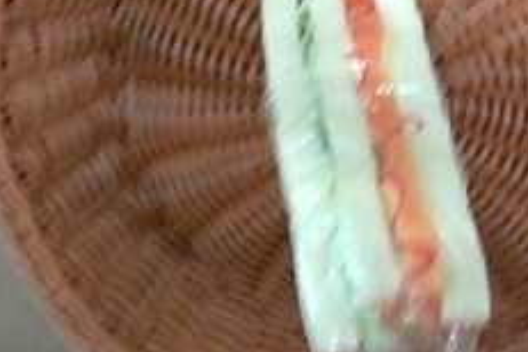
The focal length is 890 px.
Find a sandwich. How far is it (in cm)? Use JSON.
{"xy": [369, 177], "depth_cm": 25.3}
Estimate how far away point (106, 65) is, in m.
0.34
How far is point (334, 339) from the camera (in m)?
0.24
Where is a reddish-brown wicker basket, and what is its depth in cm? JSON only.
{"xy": [12, 28], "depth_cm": 30.6}
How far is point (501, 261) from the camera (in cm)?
35.0
